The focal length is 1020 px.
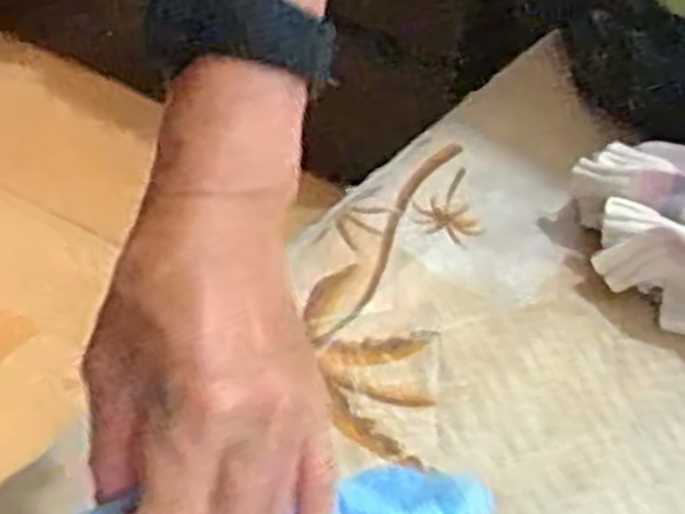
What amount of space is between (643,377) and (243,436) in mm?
356

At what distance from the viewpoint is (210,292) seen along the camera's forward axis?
0.326 m

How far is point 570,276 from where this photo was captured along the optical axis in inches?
26.37

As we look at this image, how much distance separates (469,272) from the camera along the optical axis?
0.665 m

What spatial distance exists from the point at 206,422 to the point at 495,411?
0.955 ft

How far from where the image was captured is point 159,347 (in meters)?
0.313

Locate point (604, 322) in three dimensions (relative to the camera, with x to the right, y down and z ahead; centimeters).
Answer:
(16.7, 4.2, 64.0)

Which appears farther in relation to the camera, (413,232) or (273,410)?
(413,232)

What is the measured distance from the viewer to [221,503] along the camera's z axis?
0.318m

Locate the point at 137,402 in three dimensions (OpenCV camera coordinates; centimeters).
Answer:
(-6.2, 4.4, 31.6)

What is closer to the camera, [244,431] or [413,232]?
[244,431]

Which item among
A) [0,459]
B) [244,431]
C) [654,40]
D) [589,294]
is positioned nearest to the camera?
[244,431]

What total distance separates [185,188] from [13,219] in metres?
1.158

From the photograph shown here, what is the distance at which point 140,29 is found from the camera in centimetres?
140.9

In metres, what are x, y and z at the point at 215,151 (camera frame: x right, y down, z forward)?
(-0.042, -0.035, 0.342)

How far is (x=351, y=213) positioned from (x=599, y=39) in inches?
14.69

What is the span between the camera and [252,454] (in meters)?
0.320

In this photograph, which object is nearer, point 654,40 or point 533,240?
point 533,240

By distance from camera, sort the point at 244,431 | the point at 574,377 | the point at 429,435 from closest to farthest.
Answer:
1. the point at 244,431
2. the point at 429,435
3. the point at 574,377

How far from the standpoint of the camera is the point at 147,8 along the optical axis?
4.562 ft

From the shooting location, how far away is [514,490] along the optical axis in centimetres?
52.7

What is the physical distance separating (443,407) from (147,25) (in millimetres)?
975

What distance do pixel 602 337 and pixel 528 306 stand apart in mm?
51
